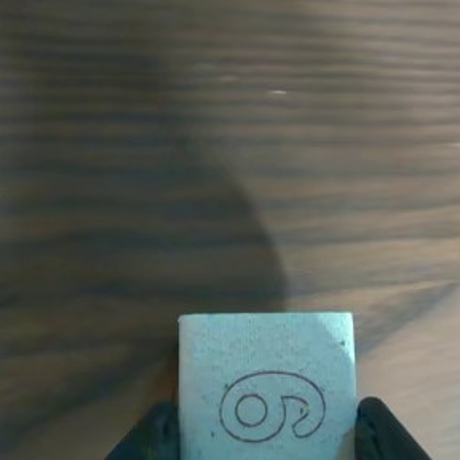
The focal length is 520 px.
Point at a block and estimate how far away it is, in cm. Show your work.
Pixel: (265, 363)
Edges: (179, 410), (355, 406)
Span in the image = sqrt((355 - 179)^2 + (410 - 406)^2) = 176 px
True span ≈ 2.9 cm
Distance from the camera = focal length * true span / span in the image = 520 * 2.9 / 176 = 8.6 cm
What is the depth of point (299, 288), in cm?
13.1
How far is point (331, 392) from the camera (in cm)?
8.6
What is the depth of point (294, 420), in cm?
8.4
